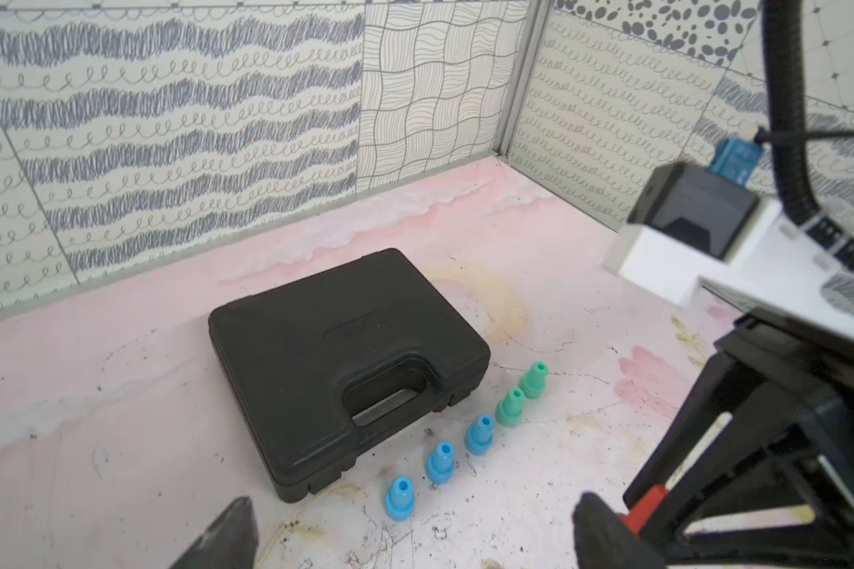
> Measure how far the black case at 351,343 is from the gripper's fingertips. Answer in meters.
~0.32 meters
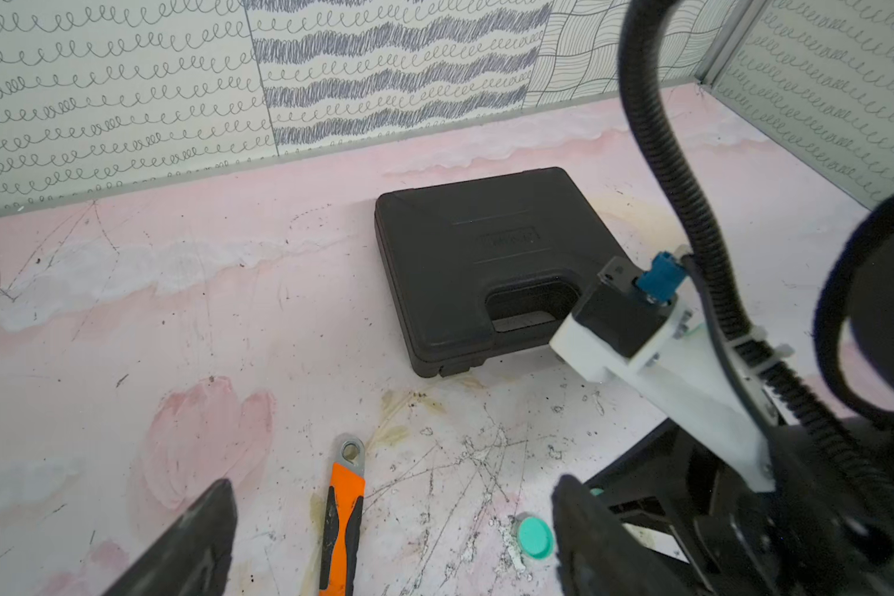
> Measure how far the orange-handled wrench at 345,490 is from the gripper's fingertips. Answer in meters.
~0.24 meters
